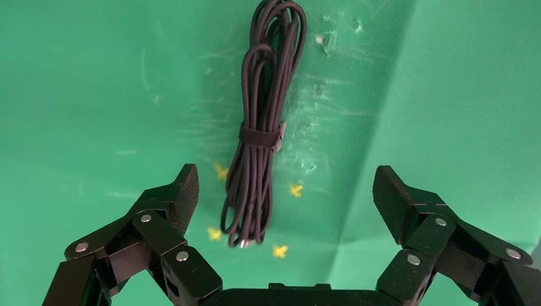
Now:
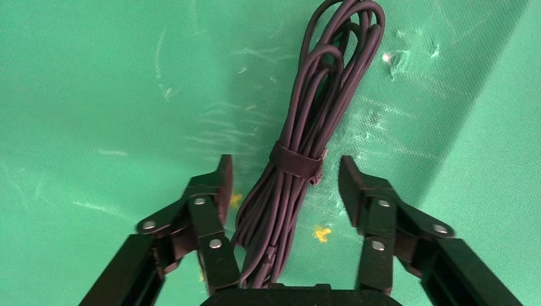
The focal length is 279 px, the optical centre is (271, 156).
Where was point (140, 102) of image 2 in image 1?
[137, 109]
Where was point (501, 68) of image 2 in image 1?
[413, 31]
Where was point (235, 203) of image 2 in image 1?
[223, 175]
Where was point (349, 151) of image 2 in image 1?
[304, 120]
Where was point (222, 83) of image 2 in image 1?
[195, 84]
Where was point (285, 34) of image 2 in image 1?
[235, 36]
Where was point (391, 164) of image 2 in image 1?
[340, 126]
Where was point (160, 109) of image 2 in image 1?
[153, 113]
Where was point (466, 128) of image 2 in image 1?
[395, 85]
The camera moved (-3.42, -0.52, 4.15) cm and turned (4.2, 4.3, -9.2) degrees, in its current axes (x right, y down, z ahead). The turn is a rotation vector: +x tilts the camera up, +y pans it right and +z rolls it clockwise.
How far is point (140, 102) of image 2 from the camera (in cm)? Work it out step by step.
In image 1: (137, 109)
Lens distortion: small
With the camera's turn undone = (137, 109) rotated by (-4.2, -4.3, 9.2) degrees = (120, 105)
Disparity in x = 120 − 140 = -20 px
Pixels from centre = 120 − 271 = -151 px
Depth = (focal length × move right − pixels from centre × move ahead) / disparity = (279 × (-3.42) − (-151) × 4.15) / (-20) = (-954.18 − (-626.65)) / (-20) = -327.53 / (-20) = 16.4 cm
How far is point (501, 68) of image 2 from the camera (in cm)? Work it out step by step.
In image 1: (413, 31)
Lens distortion: small
With the camera's turn undone = (413, 31) rotated by (-4.2, -4.3, 9.2) degrees = (400, 80)
Disparity in x = 400 − 501 = -101 px
Pixels from centre = 400 − 271 = 129 px
Depth = (focal length × move right − pixels from centre × move ahead) / disparity = (279 × (-3.42) − 129 × 4.15) / (-101) = (-954.18 − 535.35) / (-101) = -1489.53 / (-101) = 14.7 cm
